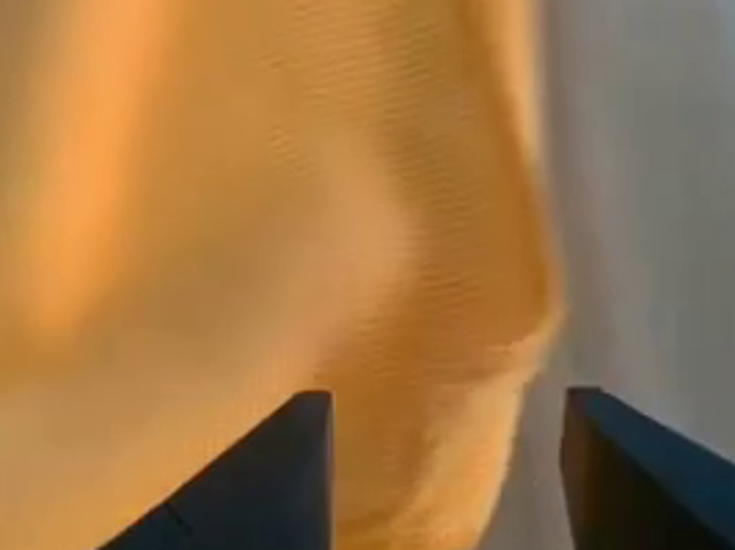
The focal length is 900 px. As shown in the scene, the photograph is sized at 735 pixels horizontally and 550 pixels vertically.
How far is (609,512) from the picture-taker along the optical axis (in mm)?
90

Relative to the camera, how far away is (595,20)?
0.620ft

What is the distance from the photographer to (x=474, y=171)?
0.588ft

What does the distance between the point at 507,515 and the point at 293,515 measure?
0.386 ft

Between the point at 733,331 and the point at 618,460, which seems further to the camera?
the point at 733,331

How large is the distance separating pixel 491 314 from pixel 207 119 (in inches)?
2.72

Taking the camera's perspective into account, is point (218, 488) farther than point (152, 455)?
No

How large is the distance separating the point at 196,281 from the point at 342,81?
5.0 cm

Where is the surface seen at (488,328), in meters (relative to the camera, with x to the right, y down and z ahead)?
(0.024, 0.011, 0.176)

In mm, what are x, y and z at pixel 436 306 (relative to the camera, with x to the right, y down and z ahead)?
(14, 6, 177)

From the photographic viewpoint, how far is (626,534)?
8.5 centimetres

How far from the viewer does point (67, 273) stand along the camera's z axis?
0.574ft

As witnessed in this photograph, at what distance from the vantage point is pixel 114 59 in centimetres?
17.5

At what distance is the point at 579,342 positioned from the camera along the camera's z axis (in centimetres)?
18.5

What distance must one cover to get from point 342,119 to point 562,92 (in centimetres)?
4.7

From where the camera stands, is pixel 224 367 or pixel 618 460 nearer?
pixel 618 460

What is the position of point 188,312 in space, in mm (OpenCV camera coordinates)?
(-35, 7, 176)

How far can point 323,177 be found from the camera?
179 millimetres

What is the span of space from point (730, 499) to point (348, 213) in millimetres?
113

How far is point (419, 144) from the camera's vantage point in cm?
18.0

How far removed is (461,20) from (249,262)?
0.213 ft
